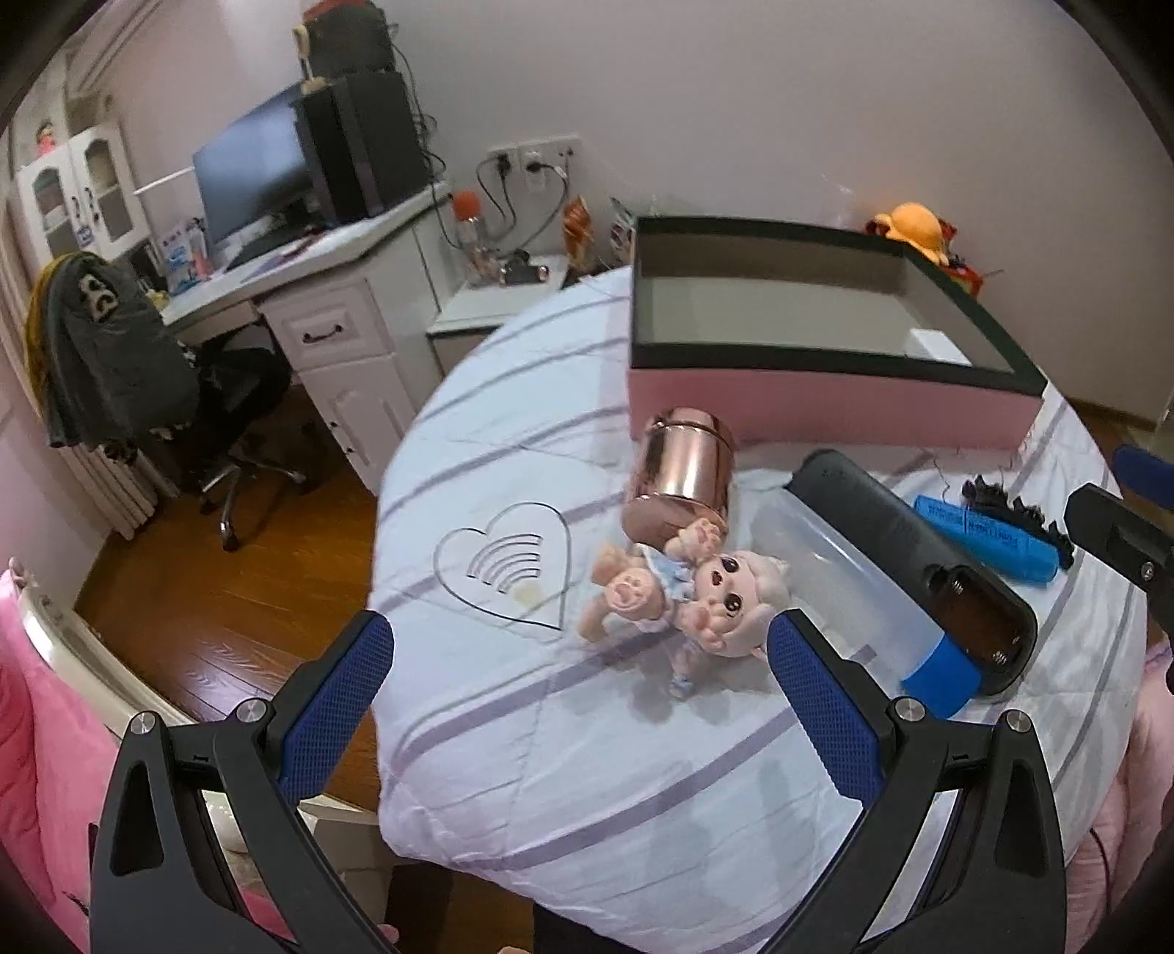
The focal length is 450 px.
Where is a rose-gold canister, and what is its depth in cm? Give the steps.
Position in the image: (682, 472)
Edges: (632, 474), (728, 483)
Size in pixels = sqrt((728 - 632)**2 + (483 - 474)**2) = 96 px
Actual size ~ 4.0 cm
Distance = focal length * actual size / size in pixels = 450 * 4.0 / 96 = 18.8 cm
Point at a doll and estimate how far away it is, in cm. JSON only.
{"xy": [719, 597], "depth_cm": 14.4}
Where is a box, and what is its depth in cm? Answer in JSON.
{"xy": [784, 329], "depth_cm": 30.5}
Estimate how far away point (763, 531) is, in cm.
19.5
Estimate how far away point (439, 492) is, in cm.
23.5
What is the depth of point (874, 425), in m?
0.215
